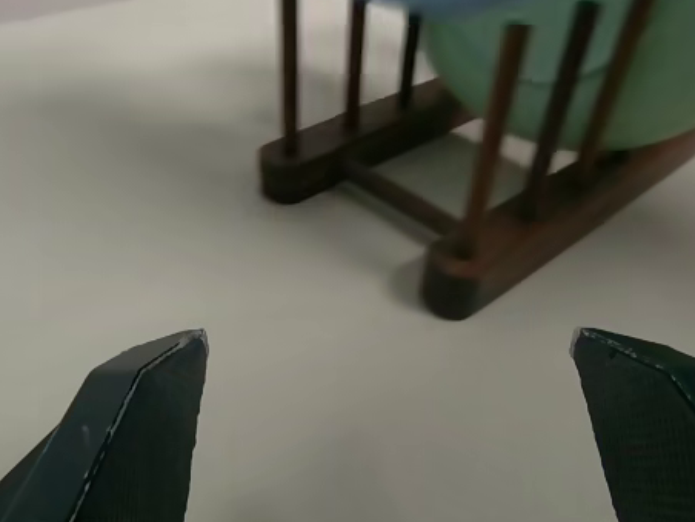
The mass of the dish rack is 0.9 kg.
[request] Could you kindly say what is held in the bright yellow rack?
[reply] The rack is actually dark brown; it holds rounded dishware.
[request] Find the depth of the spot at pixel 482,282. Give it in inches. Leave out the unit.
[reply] 8.4
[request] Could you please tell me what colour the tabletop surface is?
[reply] The surface is off-white.
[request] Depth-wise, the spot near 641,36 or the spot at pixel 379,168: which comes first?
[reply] spot near 641,36
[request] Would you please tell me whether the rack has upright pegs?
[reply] Yes, the rack has several upright pegs.
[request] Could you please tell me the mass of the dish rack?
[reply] The mass of the dish rack is 0.9 kg.
